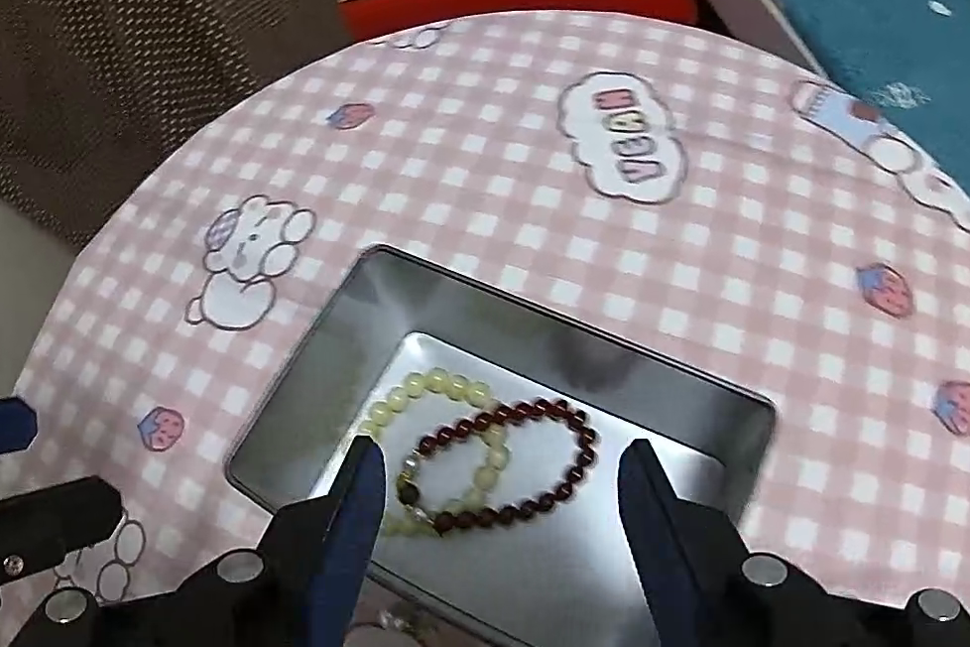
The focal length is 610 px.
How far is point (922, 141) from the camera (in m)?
0.64
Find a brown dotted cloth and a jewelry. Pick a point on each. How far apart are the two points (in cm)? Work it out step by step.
Brown dotted cloth: at (66, 23), depth ≈ 49.7 cm
Jewelry: at (458, 515), depth ≈ 21.5 cm
Difference across the image ≈ 59.6 cm
Depth difference = 49.7 − 21.5 = 28.2 cm
Distance = √(difference across the image² + depth difference²) = √(59.6² + 28.2²) = 65.9 cm
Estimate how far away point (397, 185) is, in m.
0.31
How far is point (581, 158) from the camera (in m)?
0.30
